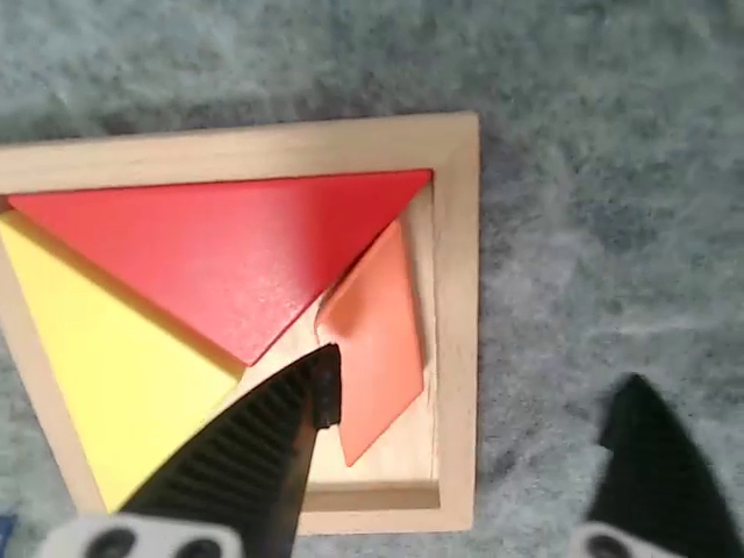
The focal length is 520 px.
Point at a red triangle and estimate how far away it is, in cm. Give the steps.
Position in the image: (234, 256)
Opposite edges: (219, 182), (230, 351)
Span in the image = √((230 − 219)² + (351 − 182)²) = 169 px
True span ≈ 4.5 cm
Distance from the camera = focal length × true span ÷ span in the image = 520 × 4.5 ÷ 169 = 13.8 cm
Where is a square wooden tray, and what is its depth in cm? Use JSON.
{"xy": [401, 488], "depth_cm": 16.6}
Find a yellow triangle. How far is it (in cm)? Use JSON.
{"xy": [141, 383], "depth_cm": 14.5}
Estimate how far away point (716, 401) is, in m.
0.148
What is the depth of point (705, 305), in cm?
13.6
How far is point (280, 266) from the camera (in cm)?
13.0
